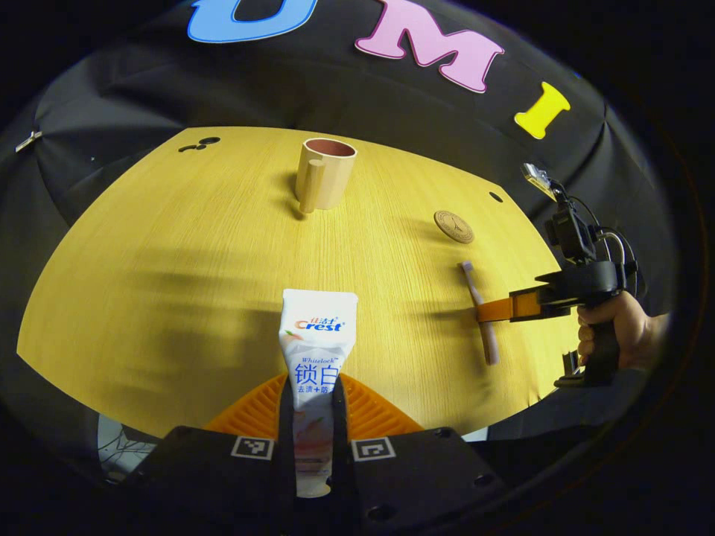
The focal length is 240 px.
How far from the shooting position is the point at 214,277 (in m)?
0.216

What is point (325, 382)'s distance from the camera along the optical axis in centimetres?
12.0

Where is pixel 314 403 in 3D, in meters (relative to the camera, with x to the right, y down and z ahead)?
(-0.020, 0.085, 0.111)

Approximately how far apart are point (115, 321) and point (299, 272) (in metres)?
0.218

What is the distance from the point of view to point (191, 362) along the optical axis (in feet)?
0.514

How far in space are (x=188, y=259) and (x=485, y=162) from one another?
82.7 cm

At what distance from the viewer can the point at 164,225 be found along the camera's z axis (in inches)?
9.10

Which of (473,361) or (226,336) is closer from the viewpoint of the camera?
(226,336)

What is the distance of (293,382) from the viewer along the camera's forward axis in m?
0.116

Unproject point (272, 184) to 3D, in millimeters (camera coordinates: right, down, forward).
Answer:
(-133, -157, 348)

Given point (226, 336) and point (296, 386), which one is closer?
point (296, 386)

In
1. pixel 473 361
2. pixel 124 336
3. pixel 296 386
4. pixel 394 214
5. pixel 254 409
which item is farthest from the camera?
pixel 394 214

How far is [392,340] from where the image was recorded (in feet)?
0.772

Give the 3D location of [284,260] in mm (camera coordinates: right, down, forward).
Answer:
(-82, -9, 258)

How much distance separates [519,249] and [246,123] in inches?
30.53

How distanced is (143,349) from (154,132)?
0.648 meters

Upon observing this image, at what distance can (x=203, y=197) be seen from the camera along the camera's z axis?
0.284 meters

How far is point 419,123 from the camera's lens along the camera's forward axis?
0.510 m

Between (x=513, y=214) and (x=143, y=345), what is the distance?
0.896m

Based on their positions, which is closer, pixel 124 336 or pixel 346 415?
pixel 346 415

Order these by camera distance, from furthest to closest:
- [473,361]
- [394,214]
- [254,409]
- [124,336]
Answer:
[394,214], [473,361], [124,336], [254,409]

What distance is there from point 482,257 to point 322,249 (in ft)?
0.975

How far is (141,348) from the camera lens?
14.1 centimetres
